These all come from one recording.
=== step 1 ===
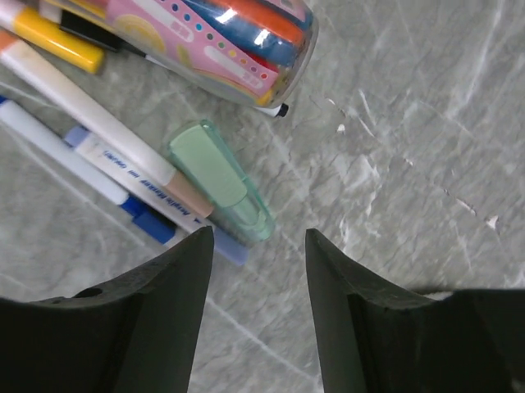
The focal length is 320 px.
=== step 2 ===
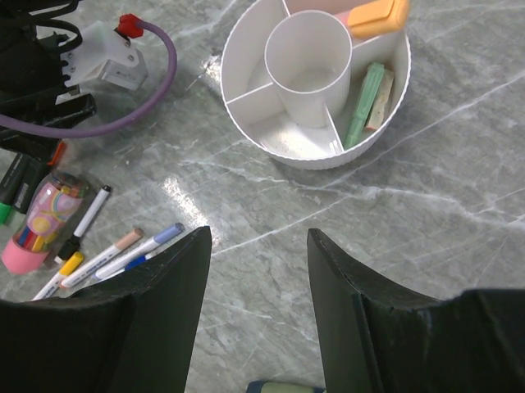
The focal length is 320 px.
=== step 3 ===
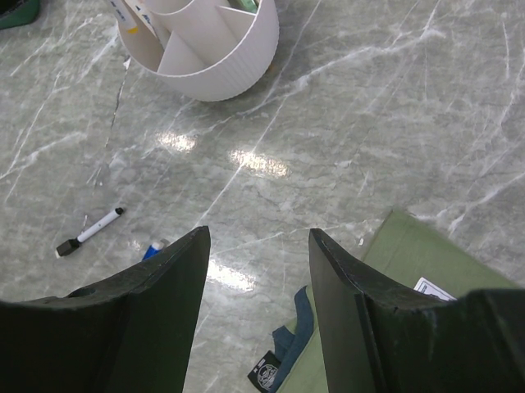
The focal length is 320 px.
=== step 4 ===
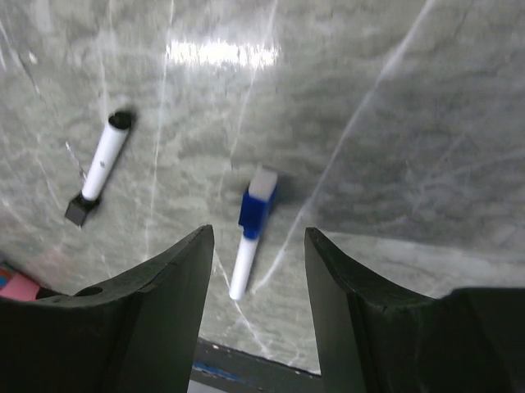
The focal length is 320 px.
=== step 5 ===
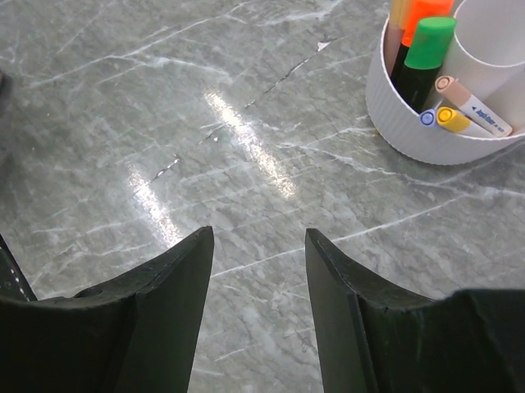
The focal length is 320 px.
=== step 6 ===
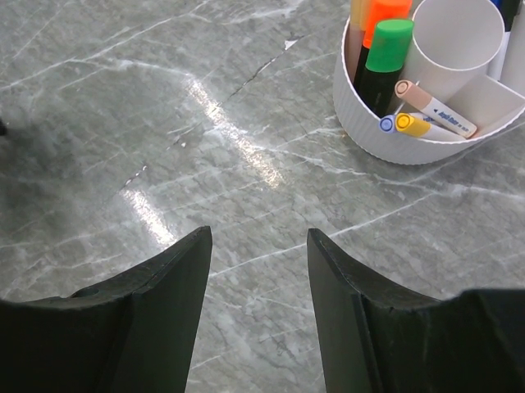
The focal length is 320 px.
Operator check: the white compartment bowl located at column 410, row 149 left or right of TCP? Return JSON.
{"estimate": "right"}
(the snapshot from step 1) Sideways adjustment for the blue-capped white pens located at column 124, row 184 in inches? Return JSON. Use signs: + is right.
{"right_in": -2.8}
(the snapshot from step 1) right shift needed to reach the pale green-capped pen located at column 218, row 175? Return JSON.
{"estimate": false}
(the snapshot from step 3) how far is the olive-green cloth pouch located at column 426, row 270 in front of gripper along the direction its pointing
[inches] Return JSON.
{"estimate_in": 2.4}
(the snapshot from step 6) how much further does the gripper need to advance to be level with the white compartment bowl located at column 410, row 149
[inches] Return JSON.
{"estimate_in": 4.3}
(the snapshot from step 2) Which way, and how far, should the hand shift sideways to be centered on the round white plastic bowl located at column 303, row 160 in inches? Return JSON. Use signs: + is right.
{"right_in": 1.3}
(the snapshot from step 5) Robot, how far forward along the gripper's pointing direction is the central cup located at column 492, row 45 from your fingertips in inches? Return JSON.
{"estimate_in": 6.3}
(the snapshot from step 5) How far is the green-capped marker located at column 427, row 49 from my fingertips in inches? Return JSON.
{"estimate_in": 7.5}
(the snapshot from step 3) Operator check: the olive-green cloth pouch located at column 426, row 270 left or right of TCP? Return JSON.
{"estimate": "right"}
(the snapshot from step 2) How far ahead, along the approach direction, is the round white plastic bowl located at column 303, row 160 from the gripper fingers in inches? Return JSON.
{"estimate_in": 3.9}
